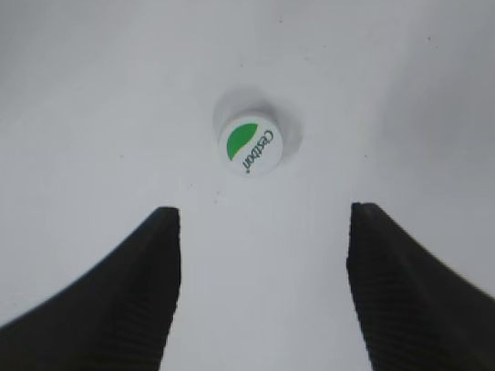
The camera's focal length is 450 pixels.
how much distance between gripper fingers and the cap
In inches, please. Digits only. 3.3
